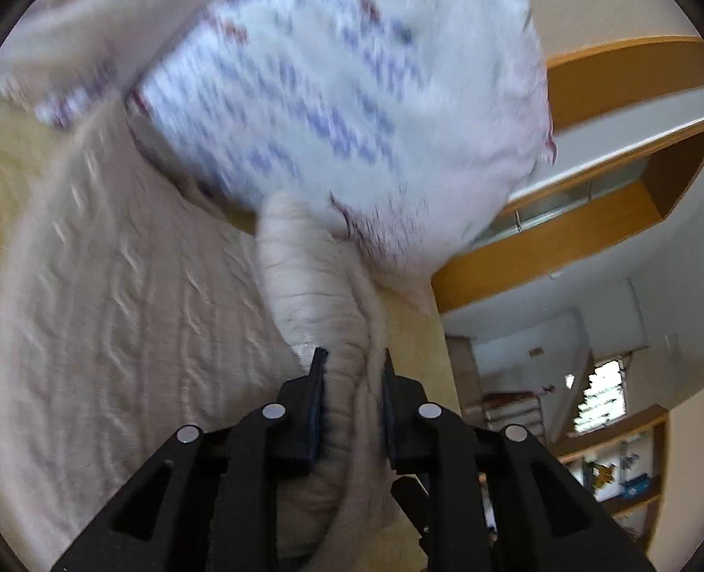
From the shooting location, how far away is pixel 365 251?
0.253m

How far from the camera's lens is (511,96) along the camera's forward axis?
19.7 cm

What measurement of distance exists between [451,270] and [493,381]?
322.7 centimetres

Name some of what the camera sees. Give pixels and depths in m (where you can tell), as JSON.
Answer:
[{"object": "beige cable-knit sweater", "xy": [122, 338]}, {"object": "floral pillow", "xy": [335, 105], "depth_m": 0.149}]

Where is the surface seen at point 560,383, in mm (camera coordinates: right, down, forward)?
(3183, 1481, 3329)

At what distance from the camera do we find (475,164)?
22.5 centimetres

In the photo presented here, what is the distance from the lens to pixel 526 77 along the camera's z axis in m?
0.191

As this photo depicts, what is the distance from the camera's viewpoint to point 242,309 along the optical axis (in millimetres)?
130

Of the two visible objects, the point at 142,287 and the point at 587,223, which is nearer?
the point at 142,287

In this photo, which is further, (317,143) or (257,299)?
(317,143)

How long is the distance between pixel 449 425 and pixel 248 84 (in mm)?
181

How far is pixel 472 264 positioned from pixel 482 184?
1478 mm

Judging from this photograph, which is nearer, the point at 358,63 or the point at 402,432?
the point at 402,432

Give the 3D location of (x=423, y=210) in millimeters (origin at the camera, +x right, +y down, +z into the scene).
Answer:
(63, -65, 238)

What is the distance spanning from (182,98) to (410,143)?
0.154 m

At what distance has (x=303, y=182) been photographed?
7.00 inches

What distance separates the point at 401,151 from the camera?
0.187 m

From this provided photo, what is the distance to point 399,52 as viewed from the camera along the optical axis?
138 millimetres
